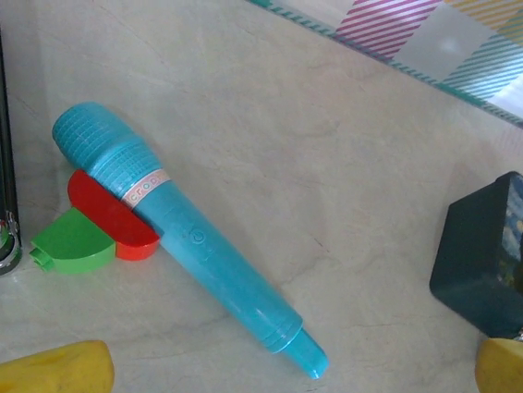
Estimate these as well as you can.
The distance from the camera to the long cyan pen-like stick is 228 millimeters.
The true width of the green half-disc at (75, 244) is 37 millimeters.
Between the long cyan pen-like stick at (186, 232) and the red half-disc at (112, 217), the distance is 44 millimeters.
